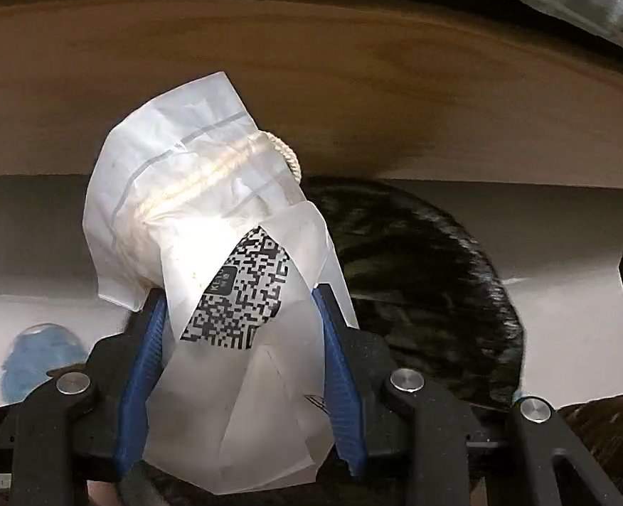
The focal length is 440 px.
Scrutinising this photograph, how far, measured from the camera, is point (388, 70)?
0.608 feet

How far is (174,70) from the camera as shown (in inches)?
6.58

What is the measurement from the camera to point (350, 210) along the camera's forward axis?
1.083 ft

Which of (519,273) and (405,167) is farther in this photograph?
(519,273)

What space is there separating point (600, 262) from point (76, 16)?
0.88 metres

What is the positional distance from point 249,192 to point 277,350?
3.6cm

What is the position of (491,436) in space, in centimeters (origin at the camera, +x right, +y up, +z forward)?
(3.5, -3.5, 7.4)

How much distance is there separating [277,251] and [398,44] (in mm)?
125

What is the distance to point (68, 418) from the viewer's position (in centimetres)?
6.4

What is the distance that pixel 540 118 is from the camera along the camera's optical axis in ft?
0.79

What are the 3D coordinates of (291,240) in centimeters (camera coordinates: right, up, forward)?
(-0.4, 0.3, 9.2)

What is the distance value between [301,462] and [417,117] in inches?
7.69

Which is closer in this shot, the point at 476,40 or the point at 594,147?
the point at 476,40

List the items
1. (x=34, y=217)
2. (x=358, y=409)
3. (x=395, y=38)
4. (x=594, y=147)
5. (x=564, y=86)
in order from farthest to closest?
(x=34, y=217), (x=594, y=147), (x=564, y=86), (x=395, y=38), (x=358, y=409)

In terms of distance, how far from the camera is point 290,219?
9.5cm

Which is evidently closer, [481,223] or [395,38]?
[395,38]

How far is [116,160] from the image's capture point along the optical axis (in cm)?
9.0

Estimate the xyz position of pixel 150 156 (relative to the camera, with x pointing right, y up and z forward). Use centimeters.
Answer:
(-3.6, 2.1, 9.2)

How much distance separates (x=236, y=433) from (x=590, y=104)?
0.873ft

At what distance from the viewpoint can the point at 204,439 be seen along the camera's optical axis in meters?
0.09

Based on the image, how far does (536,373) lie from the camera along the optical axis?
62.5 centimetres

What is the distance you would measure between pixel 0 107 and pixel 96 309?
13.89 inches

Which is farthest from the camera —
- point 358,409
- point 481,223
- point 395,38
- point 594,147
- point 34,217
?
point 481,223
